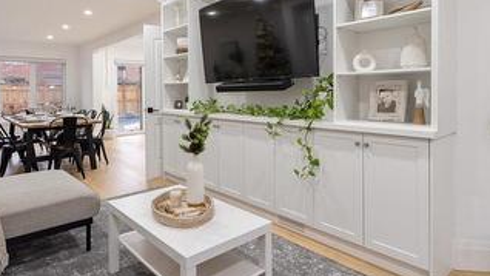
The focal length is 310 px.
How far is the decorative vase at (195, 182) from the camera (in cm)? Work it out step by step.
Edge pixels: (193, 155), (196, 204)
Physical span ≈ 30.0 cm
Span in the image = √((196 - 193)² + (204 - 155)²) = 49 px
Distance = focal length × physical span / span in the image = 310 × 30.0 / 49 = 189.8 cm
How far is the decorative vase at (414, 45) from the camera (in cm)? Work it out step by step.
Edge pixels: (414, 27), (414, 67)
Physical span ≈ 27.9 cm
Span in the image = 67 - 27 = 40 px
Distance = focal length × physical span / span in the image = 310 × 27.9 / 40 = 216.2 cm
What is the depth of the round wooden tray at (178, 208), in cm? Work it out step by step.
Edge pixels: (151, 207), (214, 207)
Physical span ≈ 35.6 cm
Span in the image = 214 - 151 = 63 px
Distance = focal length × physical span / span in the image = 310 × 35.6 / 63 = 175.2 cm
